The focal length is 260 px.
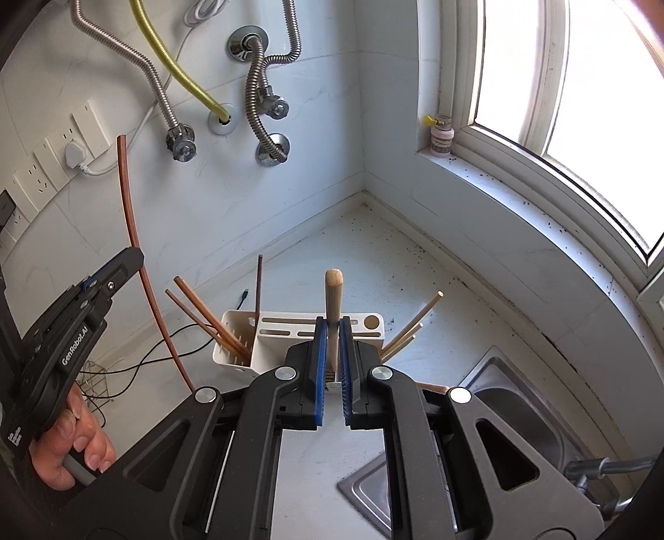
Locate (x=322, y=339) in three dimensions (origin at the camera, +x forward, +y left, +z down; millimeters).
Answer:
(104, 3, 32)

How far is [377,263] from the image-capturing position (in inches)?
21.66

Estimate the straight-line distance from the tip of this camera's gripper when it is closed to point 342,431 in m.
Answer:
0.329

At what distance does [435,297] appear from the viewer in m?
0.242

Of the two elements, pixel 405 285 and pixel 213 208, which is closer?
pixel 213 208

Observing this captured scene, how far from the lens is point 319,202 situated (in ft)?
1.922

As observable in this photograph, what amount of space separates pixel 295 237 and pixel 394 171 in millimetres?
276

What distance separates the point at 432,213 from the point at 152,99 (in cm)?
54.3

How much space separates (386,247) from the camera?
57.4 cm

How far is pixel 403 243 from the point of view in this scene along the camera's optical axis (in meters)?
0.576

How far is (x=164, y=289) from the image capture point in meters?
0.461

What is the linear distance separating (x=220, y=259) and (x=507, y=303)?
603 millimetres

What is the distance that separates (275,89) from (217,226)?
0.277 metres

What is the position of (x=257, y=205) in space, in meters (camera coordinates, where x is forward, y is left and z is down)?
(0.488, 0.145, -0.115)

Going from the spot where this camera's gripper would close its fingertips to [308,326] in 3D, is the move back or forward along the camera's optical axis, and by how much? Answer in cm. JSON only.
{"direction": "forward", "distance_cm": 17.1}

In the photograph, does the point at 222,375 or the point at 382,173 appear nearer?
the point at 222,375

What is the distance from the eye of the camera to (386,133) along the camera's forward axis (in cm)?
46.5

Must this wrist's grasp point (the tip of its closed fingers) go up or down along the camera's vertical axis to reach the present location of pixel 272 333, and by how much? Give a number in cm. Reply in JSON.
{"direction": "down", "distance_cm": 5.1}

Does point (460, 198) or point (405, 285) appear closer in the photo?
point (460, 198)

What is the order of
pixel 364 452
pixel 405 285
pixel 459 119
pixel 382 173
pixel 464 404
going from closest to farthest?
pixel 464 404, pixel 364 452, pixel 459 119, pixel 405 285, pixel 382 173

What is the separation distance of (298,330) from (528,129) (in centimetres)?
48.6

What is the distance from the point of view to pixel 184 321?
1.686 feet

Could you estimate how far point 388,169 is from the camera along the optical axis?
53.0cm

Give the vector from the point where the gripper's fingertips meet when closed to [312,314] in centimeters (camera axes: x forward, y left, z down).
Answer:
(18.0, 2.3, 2.7)

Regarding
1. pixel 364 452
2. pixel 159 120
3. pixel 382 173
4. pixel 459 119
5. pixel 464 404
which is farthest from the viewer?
pixel 382 173

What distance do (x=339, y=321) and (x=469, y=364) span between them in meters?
0.402

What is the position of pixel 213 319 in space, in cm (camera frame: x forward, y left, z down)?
(29.1, 14.5, 7.0)
